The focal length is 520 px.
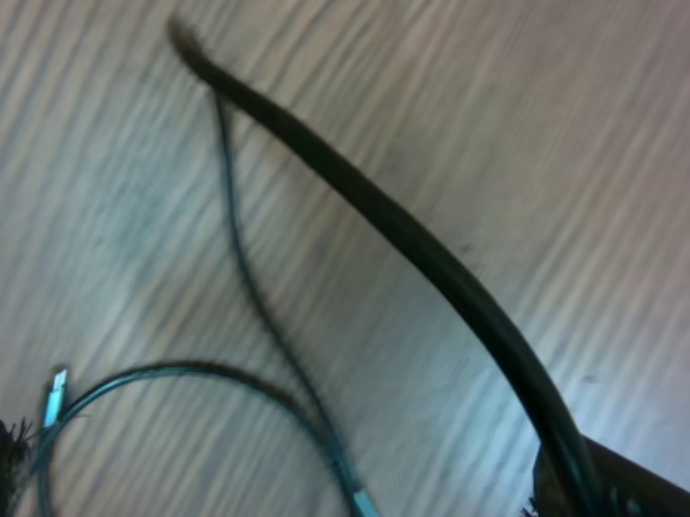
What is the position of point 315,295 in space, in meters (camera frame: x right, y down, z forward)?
(-0.014, 0.017, 0.234)

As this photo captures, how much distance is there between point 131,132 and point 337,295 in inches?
4.53

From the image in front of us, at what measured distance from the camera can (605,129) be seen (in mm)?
252

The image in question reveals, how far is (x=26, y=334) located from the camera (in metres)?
0.21

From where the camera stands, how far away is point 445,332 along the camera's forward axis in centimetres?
24.6

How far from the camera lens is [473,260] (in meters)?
0.24

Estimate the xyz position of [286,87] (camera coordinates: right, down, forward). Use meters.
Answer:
(-0.026, -0.074, 0.226)

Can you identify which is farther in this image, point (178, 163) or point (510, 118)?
point (510, 118)

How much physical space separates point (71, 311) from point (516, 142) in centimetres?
21.2

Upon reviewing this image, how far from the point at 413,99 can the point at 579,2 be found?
8.7cm

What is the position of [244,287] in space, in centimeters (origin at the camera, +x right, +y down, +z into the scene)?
(-4.5, 1.3, 22.9)

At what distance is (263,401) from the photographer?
234mm

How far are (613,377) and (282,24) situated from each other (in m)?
0.22

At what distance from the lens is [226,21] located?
220 millimetres

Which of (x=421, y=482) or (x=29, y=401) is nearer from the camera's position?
(x=29, y=401)

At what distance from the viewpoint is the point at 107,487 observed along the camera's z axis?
0.22 m

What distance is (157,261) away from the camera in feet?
0.73

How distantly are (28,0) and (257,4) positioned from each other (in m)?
0.10

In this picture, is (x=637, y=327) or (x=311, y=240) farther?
(x=637, y=327)

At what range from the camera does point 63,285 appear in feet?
0.71

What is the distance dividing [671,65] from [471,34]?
0.309 ft
